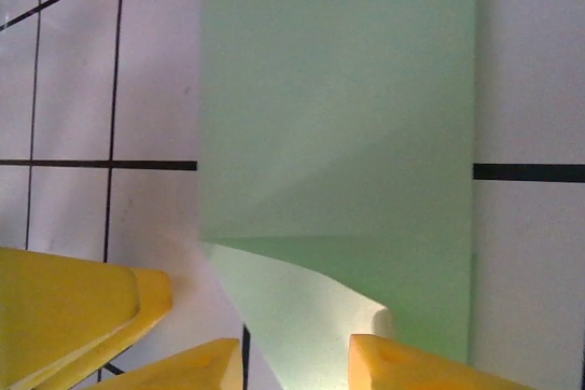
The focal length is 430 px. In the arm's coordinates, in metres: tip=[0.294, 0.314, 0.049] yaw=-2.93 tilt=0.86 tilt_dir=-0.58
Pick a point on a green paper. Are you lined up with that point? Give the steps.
Green paper: at (338, 112)
Where the gripper would land if it went straight down: (371, 333)
Error right in the picture ≈ -0.007 m
Error up in the picture ≈ 0.065 m
Picture right, in the arm's axes = (cos(yaw), sin(yaw)) = (cos(-2.93), sin(-2.93)) = (-0.978, -0.210)
Picture up, in the arm's axes = (-sin(yaw), cos(yaw)) = (0.210, -0.978)
Move = error right · picture right + error up · picture up = -0.007 · (-0.978, -0.210) + 0.065 · (0.210, -0.978) = (0.020, -0.062) m
Goal = tip + move = (0.294, 0.314) + (0.020, -0.062) = (0.314, 0.252) m
Distance to move = √(0.020² + (-0.062)²) = 0.065 m
Lined up (within 0.02 m)? 0.065 ≥ 0.02, so no
